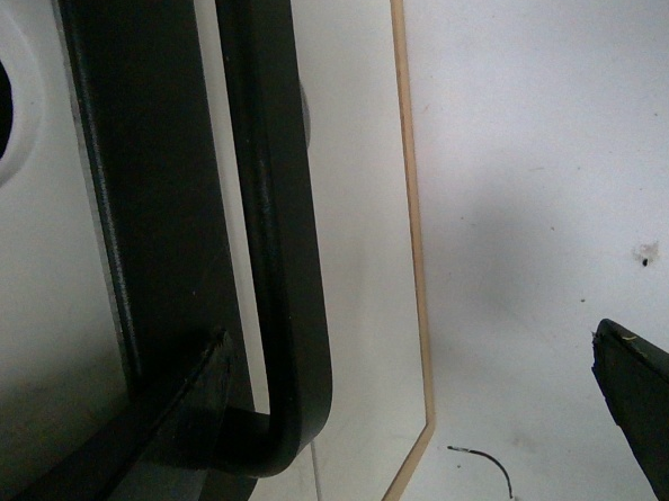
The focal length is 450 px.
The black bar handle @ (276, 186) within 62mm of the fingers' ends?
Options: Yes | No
Yes
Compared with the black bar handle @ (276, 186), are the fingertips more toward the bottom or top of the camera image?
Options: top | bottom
bottom
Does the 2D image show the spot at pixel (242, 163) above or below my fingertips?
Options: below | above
above
